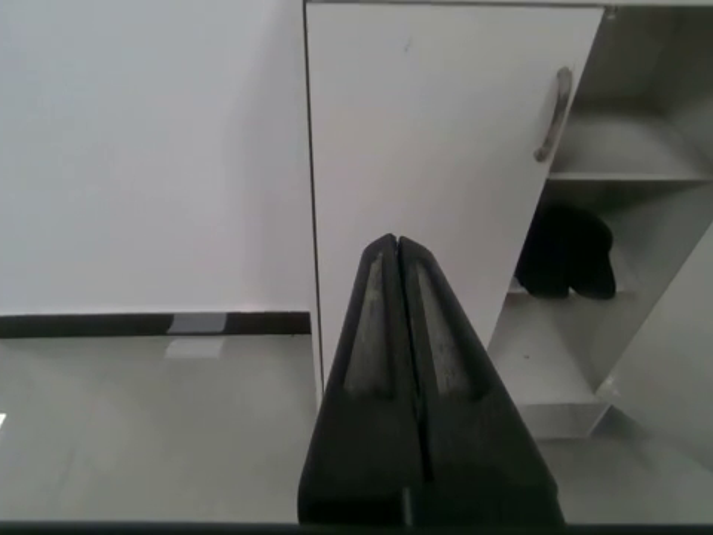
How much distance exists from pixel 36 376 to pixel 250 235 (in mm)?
527

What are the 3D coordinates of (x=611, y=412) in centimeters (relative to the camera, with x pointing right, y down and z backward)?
(50.0, 28.5, -94.0)

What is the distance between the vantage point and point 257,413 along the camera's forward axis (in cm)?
90.7

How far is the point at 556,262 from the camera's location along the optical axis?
0.718 m

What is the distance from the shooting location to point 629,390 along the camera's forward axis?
0.750m

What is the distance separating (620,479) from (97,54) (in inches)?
41.73

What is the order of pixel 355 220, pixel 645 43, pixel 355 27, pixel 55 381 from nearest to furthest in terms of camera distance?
pixel 355 27 → pixel 355 220 → pixel 645 43 → pixel 55 381

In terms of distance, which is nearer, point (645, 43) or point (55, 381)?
point (645, 43)

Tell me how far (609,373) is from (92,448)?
888 millimetres

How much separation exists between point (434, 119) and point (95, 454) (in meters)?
0.807

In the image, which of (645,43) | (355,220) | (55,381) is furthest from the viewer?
(55,381)

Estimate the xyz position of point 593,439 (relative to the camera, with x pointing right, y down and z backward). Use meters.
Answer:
(0.445, 0.323, -0.899)

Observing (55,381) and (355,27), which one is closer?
(355,27)

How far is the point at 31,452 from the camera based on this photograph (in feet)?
2.737

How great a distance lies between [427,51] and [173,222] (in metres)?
0.579

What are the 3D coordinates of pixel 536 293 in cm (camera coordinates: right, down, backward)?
(25.5, 3.7, -68.5)

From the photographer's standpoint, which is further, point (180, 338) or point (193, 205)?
point (180, 338)

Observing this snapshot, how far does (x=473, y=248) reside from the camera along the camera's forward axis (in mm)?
548

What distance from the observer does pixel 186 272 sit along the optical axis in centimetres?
91.1

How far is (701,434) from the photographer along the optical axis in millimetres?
691

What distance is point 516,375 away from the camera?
835 millimetres

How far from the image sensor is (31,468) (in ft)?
2.669

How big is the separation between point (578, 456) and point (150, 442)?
775 millimetres
